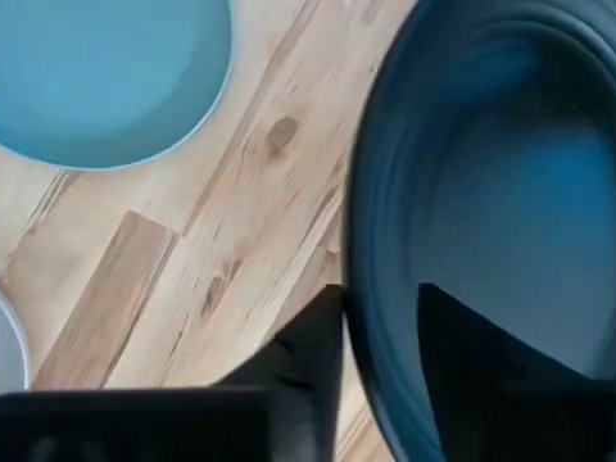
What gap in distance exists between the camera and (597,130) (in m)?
0.162

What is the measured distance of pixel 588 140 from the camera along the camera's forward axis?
6.35 inches

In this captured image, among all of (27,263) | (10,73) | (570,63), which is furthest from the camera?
(27,263)

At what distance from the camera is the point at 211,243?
0.319 meters

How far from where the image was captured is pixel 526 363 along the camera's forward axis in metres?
0.062

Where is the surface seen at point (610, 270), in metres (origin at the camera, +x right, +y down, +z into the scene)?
(0.131, 0.017, 0.168)

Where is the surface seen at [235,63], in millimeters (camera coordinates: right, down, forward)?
(-51, -120, 304)

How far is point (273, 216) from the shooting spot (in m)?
0.323

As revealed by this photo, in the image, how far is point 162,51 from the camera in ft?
0.963

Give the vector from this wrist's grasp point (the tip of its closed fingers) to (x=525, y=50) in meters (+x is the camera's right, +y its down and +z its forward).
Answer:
(0.057, -0.083, 0.034)

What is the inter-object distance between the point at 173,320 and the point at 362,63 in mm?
242

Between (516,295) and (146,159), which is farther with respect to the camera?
(146,159)

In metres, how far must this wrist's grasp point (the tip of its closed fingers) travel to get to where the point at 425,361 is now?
0.020

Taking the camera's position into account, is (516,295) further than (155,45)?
No

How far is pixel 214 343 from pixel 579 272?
0.259m

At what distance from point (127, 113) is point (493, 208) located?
0.826 ft

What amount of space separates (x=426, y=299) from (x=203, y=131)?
25.2cm

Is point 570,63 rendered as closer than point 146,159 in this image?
Yes

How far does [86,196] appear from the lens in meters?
0.303

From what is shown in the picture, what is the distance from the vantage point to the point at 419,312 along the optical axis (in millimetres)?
96

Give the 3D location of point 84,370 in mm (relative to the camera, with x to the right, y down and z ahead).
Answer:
(-164, 103, 319)

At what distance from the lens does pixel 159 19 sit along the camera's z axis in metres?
0.290

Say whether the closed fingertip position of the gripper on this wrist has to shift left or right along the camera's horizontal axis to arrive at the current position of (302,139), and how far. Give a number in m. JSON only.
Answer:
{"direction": "left", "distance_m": 0.024}

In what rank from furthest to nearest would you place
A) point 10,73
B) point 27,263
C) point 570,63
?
point 27,263 > point 10,73 > point 570,63

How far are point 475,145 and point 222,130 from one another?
0.688 ft

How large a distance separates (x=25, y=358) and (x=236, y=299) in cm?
14.8

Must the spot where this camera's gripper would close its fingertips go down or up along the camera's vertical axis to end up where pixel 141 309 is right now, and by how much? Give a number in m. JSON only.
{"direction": "down", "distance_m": 0.040}
